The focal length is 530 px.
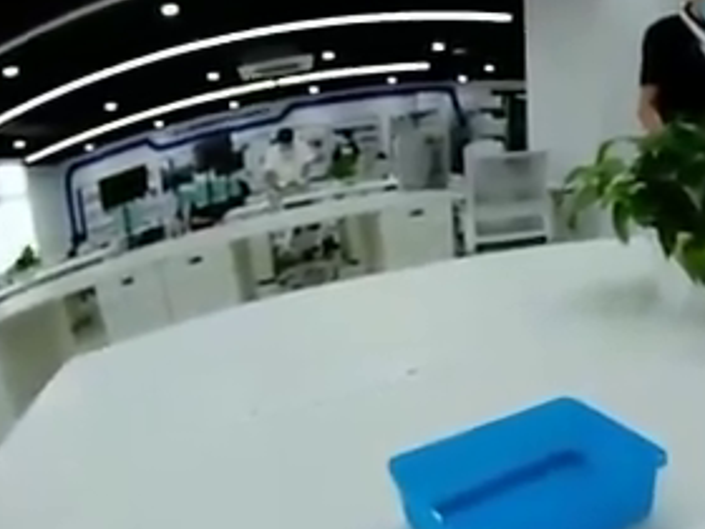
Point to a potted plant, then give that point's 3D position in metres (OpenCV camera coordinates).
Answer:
(701,187), at (0.419, -0.120, 0.563)

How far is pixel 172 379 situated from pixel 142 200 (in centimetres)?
509.4

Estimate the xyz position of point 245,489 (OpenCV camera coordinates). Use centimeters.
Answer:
(-10.9, 19.5, 45.7)

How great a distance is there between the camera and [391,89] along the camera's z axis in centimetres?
577.3

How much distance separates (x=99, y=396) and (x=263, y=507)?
20.43 inches

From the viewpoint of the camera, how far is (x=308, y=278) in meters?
4.682

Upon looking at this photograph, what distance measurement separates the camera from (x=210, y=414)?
64.0 centimetres

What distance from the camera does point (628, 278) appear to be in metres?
0.892

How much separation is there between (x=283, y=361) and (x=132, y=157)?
237.36 inches

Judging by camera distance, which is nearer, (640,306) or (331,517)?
(331,517)

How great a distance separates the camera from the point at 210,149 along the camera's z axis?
5.563 m

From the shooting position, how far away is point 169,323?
2.680 m

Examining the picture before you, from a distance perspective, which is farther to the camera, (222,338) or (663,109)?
(663,109)

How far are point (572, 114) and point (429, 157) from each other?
963 millimetres

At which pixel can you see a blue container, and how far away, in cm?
(530, 487), 36.7 cm

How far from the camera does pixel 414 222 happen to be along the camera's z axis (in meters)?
2.789

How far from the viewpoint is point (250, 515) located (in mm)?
417

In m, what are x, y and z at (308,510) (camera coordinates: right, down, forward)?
(-0.045, 0.195, 0.407)
